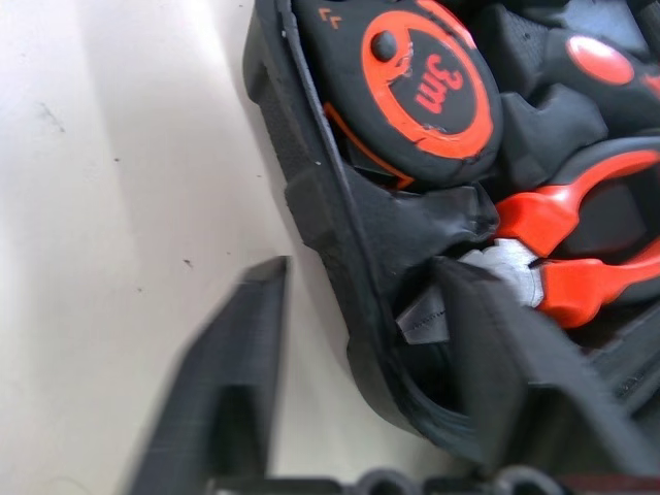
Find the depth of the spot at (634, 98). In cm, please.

14.6 centimeters.

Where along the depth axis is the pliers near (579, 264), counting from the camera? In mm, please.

119 millimeters.

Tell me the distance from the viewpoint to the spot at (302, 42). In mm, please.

99 millimeters.

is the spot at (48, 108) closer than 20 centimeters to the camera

Yes.

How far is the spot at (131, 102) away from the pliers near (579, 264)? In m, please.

0.135 meters.

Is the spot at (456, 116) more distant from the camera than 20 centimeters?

No.

